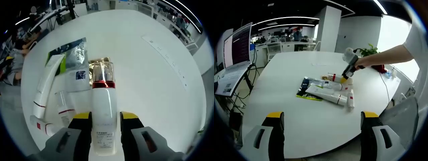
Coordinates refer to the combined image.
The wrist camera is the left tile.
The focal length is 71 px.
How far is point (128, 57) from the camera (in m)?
0.175
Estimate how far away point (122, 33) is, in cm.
21.9
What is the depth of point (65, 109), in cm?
10.4
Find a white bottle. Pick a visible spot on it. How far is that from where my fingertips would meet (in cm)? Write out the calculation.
Where the fingertips would meet: pixel (111, 110), depth ~ 12.8 cm
White bottle: pixel (104, 111), depth ~ 9.4 cm
Ahead = object depth - fingertip depth = 9.4 - 12.8 = -3.4 cm
Right of the fingertips ~ -1.3 cm
Down from the fingertips ~ -1.3 cm
Straight-line distance = sqrt(ahead**2 + right**2 + down**2) = sqrt((-3.4)**2 + (-1.3)**2 + (-1.3)**2) = 3.9 cm
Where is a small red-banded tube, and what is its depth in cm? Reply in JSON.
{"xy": [63, 105], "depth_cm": 10.7}
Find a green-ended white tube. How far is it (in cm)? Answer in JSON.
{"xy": [46, 80], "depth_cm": 13.2}
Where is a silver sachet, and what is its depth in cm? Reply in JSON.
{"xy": [76, 63], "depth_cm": 16.5}
